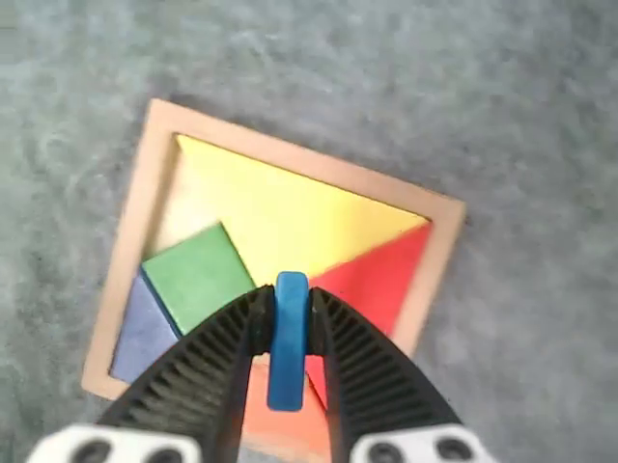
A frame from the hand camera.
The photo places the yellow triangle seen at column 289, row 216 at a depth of 17.0 centimeters.
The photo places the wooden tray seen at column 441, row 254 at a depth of 16.6 centimeters.
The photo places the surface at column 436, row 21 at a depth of 16.1 centimeters.
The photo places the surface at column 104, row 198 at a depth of 18.5 centimeters.
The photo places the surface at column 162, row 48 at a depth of 17.2 centimeters.
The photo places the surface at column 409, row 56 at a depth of 16.4 centimeters.
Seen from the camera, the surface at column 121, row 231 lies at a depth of 17.8 centimeters.
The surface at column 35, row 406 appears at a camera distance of 20.4 centimeters.
